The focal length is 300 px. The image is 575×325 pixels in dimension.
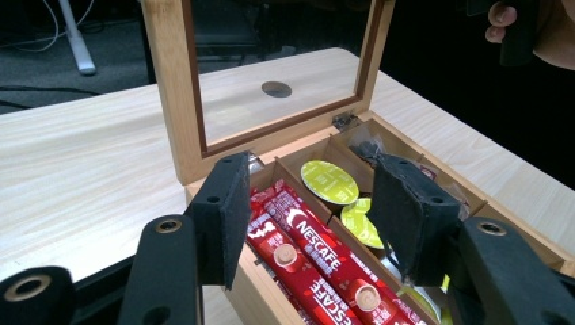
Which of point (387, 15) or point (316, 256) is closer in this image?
point (316, 256)

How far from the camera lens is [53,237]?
0.814 ft

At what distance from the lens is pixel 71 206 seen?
0.271m

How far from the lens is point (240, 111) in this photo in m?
0.233

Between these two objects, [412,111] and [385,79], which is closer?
[412,111]

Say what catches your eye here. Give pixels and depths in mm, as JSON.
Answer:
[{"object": "sticks", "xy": [319, 260], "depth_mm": 193}]

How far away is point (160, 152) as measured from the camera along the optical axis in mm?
339

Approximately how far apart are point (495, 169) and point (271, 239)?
0.391m

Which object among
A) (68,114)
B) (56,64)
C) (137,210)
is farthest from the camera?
(56,64)

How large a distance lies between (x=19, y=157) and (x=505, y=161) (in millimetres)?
624

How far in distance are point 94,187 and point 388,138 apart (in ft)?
1.010

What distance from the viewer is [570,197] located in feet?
1.370

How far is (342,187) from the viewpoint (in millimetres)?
248

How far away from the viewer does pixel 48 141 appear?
31.9 cm

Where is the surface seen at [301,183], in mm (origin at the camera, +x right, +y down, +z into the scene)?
(12, 17, 242)

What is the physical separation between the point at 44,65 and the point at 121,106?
1.499 meters

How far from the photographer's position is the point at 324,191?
9.29 inches

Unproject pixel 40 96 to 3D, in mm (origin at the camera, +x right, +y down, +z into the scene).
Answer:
(-1088, -290, 1283)
